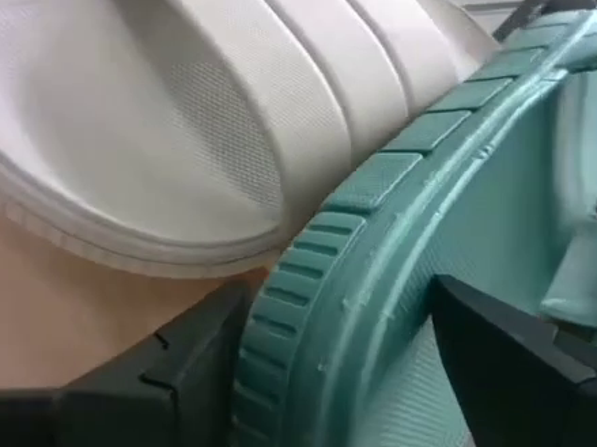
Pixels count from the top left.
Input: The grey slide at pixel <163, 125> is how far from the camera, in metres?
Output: Roughly 0.121 metres from the viewpoint.
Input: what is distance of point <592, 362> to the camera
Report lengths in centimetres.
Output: Depth: 6.5 centimetres.
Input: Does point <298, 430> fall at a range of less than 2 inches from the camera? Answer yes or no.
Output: no
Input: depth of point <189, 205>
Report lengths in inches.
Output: Roughly 4.6 inches from the viewpoint.
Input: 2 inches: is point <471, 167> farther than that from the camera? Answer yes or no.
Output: yes
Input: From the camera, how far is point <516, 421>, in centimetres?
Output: About 7.4 centimetres.
